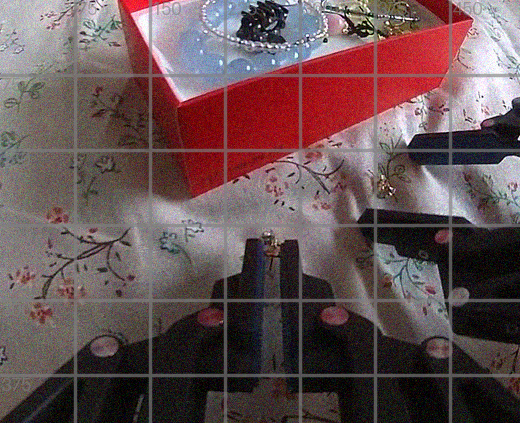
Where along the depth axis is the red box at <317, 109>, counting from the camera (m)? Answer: 0.141 m
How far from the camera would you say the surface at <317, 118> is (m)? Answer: 0.148 m
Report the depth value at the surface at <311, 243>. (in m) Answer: 0.145 m
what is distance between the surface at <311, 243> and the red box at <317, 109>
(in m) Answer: 0.058 m
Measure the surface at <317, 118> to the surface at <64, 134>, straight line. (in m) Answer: 0.126 m
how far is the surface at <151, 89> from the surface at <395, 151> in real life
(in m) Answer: 0.124 m
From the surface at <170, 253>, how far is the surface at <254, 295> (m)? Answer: 0.055 m
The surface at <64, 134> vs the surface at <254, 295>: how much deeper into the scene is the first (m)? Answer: 0.058 m
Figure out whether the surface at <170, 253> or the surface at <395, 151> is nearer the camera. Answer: the surface at <170, 253>
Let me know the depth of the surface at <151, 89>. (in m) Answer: 0.132 m
